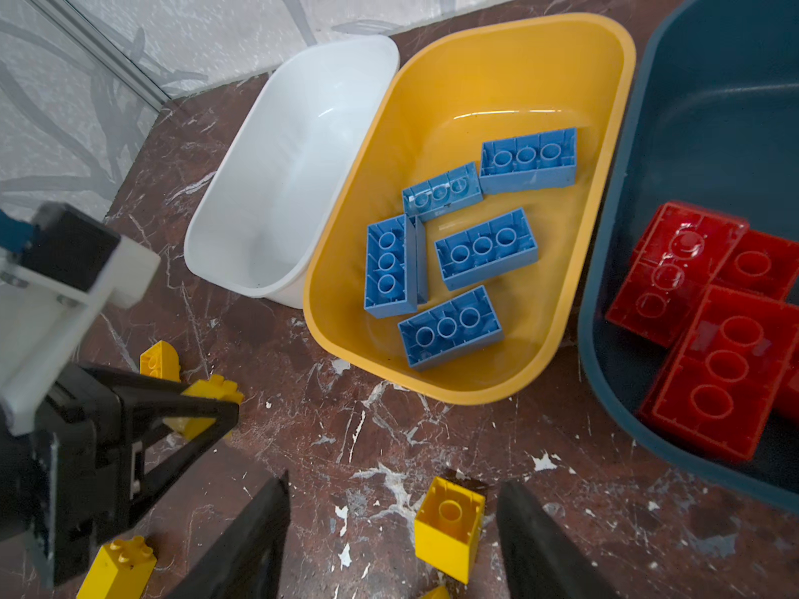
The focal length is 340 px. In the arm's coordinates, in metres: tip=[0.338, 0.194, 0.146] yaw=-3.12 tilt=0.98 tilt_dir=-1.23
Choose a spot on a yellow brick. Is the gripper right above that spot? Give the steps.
Yellow brick: pixel (448, 518)
Going straight down, the gripper lands at: (480, 480)
Offset right in the image ≈ -0.015 m
Offset up in the image ≈ -0.018 m
Image right, in the arm's axes = (cos(yaw), sin(yaw)) = (cos(-3.12), sin(-3.12)) = (-1.000, -0.022)
Image up, in the arm's axes = (-sin(yaw), cos(yaw)) = (0.022, -1.000)
Move = offset right · image right + offset up · image up = -0.015 · (-1.000, -0.022) + (-0.018) · (0.022, -1.000) = (0.015, 0.018) m
Goal = tip + move = (0.338, 0.194) + (0.015, 0.018) = (0.353, 0.212) m
Distance to move = √(0.015² + 0.018²) = 0.023 m
Lined up (within 0.02 m)? 0.023 ≥ 0.02, so no
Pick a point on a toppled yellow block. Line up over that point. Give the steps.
Toppled yellow block: pixel (159, 360)
Going straight down, the gripper lands at: (480, 480)
Offset right in the image ≈ -0.306 m
Offset up in the image ≈ 0.103 m
Image right, in the arm's axes = (cos(yaw), sin(yaw)) = (cos(-3.12), sin(-3.12)) = (-1.000, -0.022)
Image up, in the arm's axes = (-sin(yaw), cos(yaw)) = (0.022, -1.000)
Move = offset right · image right + offset up · image up = -0.306 · (-1.000, -0.022) + 0.103 · (0.022, -1.000) = (0.308, -0.096) m
Goal = tip + move = (0.338, 0.194) + (0.308, -0.096) = (0.646, 0.098) m
Distance to move = √(0.308² + (-0.096)²) = 0.323 m
Lined up already (within 0.02 m)? 0.323 ≥ 0.02, so no
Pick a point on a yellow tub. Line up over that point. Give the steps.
Yellow tub: pixel (522, 78)
Going straight down, the gripper lands at: (480, 480)
Offset right in the image ≈ 0.072 m
Offset up in the image ≈ 0.262 m
Image right, in the arm's axes = (cos(yaw), sin(yaw)) = (cos(-3.12), sin(-3.12)) = (-1.000, -0.022)
Image up, in the arm's axes = (-sin(yaw), cos(yaw)) = (0.022, -1.000)
Move = offset right · image right + offset up · image up = 0.072 · (-1.000, -0.022) + 0.262 · (0.022, -1.000) = (-0.066, -0.264) m
Goal = tip + move = (0.338, 0.194) + (-0.066, -0.264) = (0.272, -0.070) m
Distance to move = √((-0.066)² + (-0.264)²) = 0.272 m
Lined up already (within 0.02 m)? 0.272 ≥ 0.02, so no
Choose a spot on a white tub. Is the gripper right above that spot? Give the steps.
White tub: pixel (258, 221)
Going straight down, the gripper lands at: (480, 480)
Offset right in the image ≈ -0.208 m
Offset up in the image ≈ 0.239 m
Image right, in the arm's axes = (cos(yaw), sin(yaw)) = (cos(-3.12), sin(-3.12)) = (-1.000, -0.022)
Image up, in the arm's axes = (-sin(yaw), cos(yaw)) = (0.022, -1.000)
Move = offset right · image right + offset up · image up = -0.208 · (-1.000, -0.022) + 0.239 · (0.022, -1.000) = (0.213, -0.234) m
Goal = tip + move = (0.338, 0.194) + (0.213, -0.234) = (0.551, -0.040) m
Distance to move = √(0.213² + (-0.234)²) = 0.316 m
Lined up (within 0.02 m)? 0.316 ≥ 0.02, so no
